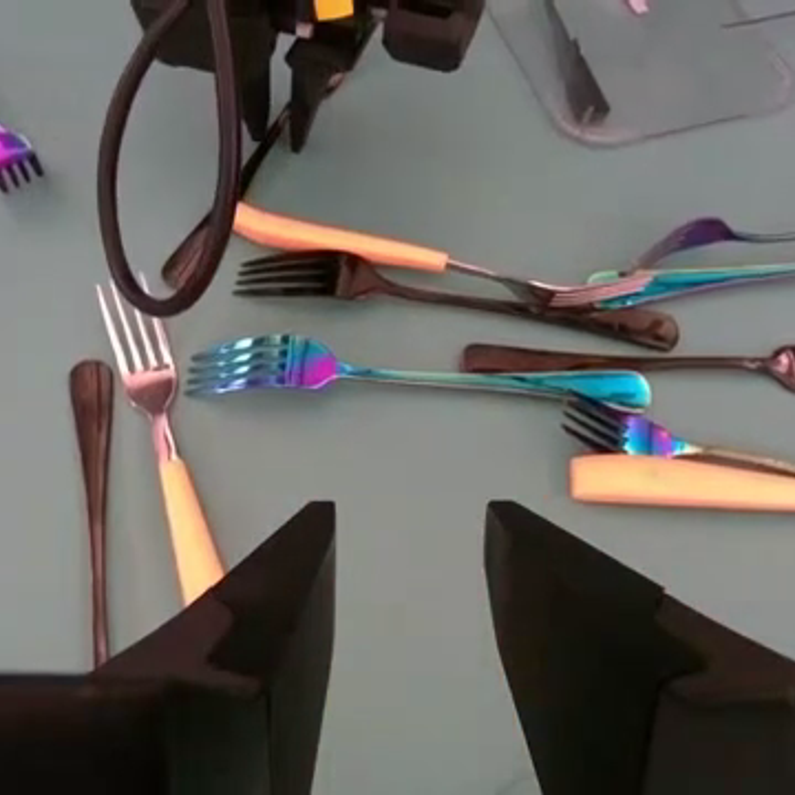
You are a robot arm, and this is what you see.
- Looking down the gripper's axis, how far ahead of the tips is the dark fork at 299,274?
- 9.2 inches
- Give me the side offset to the shiny blue-teal fork at 279,361, measured from the fingertips.
- 1.5 inches to the left
- how far sideways is the dark fork at 299,274 from the tool tip
- 1.2 inches to the left
- Which way and how far, on each of its three axes, should the hand travel to reach the orange-handled fork at 283,232?
- 1.5 inches to the left, 0.6 inches up, 9.7 inches forward
- how much further forward from the gripper tips to the shiny blue-teal fork at 279,361
- 7.6 inches
